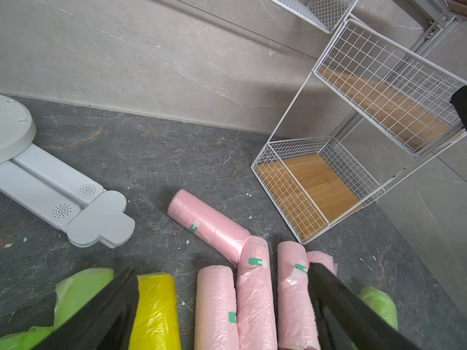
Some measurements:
- What is the distance that the fingertips are from the longer pink roll at (206, 222)? Answer in a sentence.
- The straight-line distance between the gripper tips and the longer pink roll at (206, 222) is 206 millimetres.
- is the yellow roll at (155, 334) more right than the gripper fingers
- No.
- Distance the end effector must still advance to draw even with the yellow roll at (155, 334)? Answer in a sentence.
- Counting only the direction the gripper points, the yellow roll at (155, 334) is ahead of the jaw tips by 39 millimetres.
